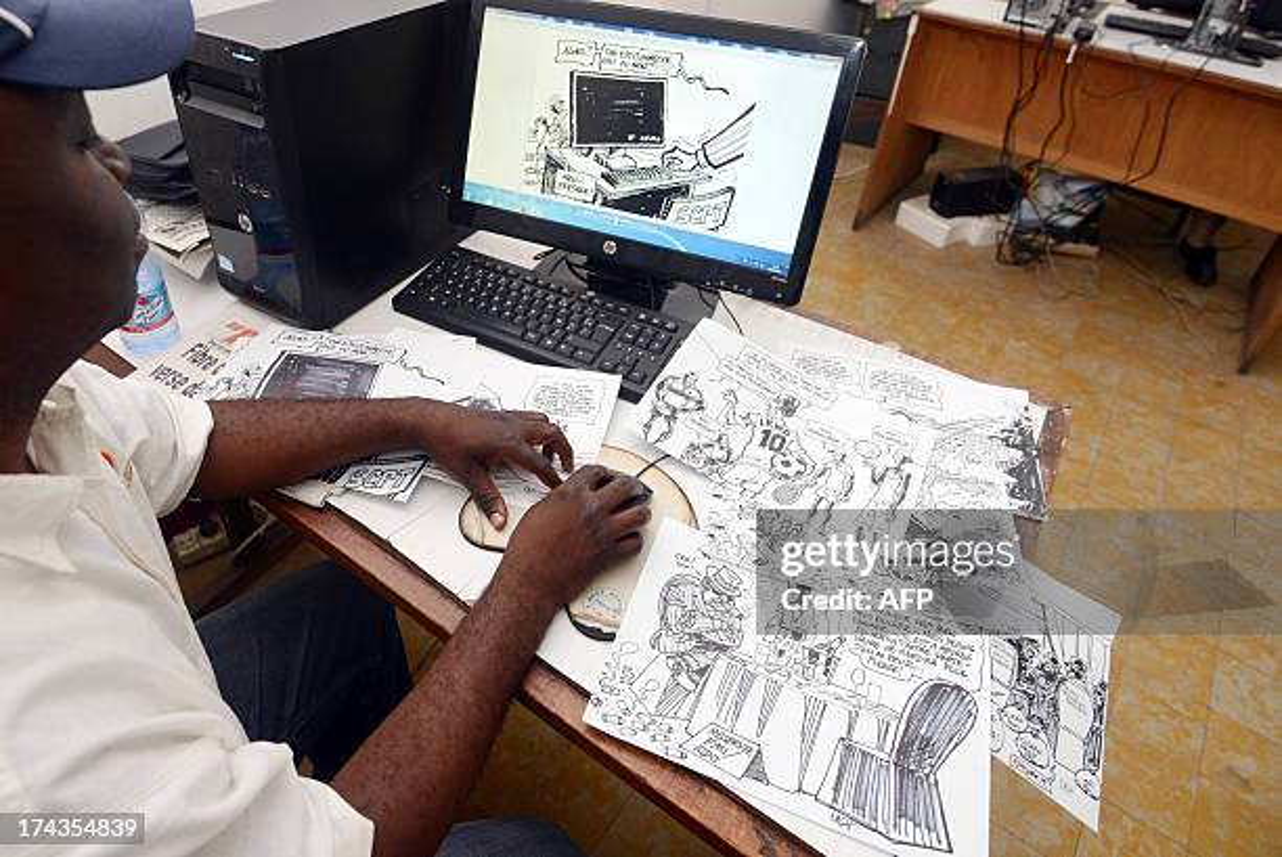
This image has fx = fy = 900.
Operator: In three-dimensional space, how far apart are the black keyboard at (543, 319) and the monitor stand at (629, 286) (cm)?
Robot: 14.1
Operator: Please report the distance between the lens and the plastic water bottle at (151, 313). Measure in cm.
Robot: 97.7
